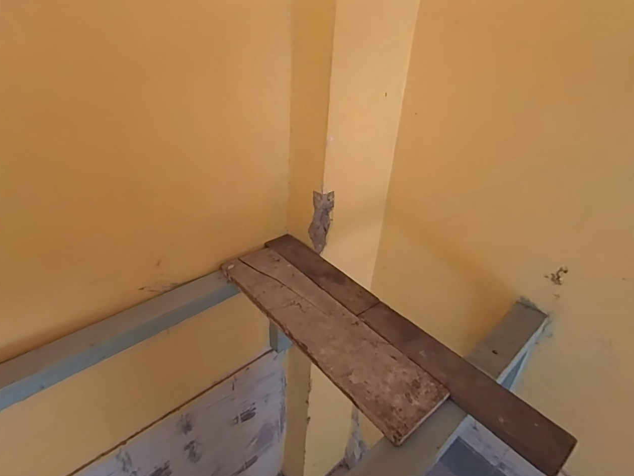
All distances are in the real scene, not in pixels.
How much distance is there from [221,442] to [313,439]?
0.40m

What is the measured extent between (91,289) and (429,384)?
0.58 meters

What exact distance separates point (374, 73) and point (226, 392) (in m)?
0.85

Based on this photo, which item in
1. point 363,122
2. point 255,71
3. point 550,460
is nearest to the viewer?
point 550,460

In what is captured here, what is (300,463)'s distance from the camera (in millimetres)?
1257

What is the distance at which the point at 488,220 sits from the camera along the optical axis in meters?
0.77

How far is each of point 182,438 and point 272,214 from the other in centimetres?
61.2

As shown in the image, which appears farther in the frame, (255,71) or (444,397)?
(255,71)

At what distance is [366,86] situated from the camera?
2.411 ft

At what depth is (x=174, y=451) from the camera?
913mm

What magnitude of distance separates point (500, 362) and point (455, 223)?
1.061 feet

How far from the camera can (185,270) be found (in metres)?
0.74

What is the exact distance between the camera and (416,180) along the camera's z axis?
2.800 ft

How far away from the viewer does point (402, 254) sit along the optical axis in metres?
0.92

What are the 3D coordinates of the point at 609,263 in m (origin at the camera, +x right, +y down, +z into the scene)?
(0.508, 0.045, 0.624)

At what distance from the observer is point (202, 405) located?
3.003 ft

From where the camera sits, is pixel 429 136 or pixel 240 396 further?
pixel 240 396

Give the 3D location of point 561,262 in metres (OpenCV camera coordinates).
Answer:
(0.464, 0.047, 0.680)

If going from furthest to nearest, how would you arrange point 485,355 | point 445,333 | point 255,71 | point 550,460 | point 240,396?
point 240,396, point 445,333, point 255,71, point 485,355, point 550,460

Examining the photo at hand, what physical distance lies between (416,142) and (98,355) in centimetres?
75.4

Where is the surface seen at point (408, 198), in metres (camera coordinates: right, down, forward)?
(0.222, -0.095, 0.877)

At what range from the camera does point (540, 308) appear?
723 millimetres

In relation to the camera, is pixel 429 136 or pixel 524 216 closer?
pixel 524 216
